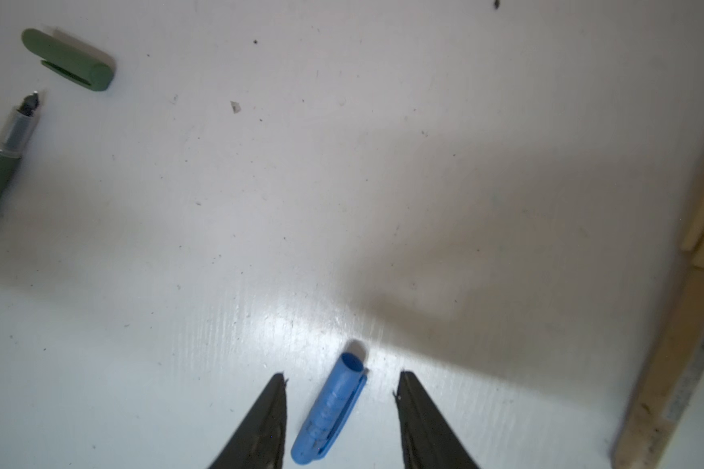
A person facing toward the camera: which side of the green cap seen at (68,58) is the blue pen cap seen at (329,407) on for them, right or left?
=> Left.
The arm nudges the green cap seen at (68,58) directly toward the blue pen cap seen at (329,407). In which image direction does the green cap seen at (68,58) move, left or right?
=> Right.
